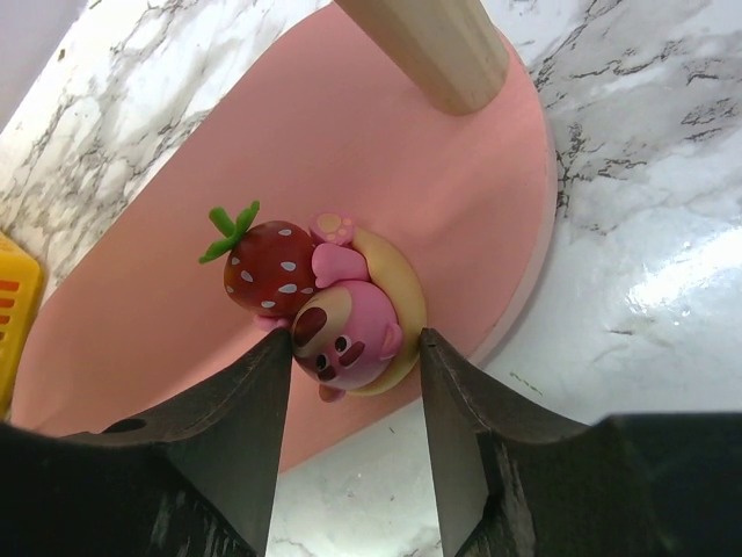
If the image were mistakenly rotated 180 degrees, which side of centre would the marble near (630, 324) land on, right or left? Left
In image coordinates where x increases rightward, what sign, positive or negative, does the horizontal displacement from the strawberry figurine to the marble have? Positive
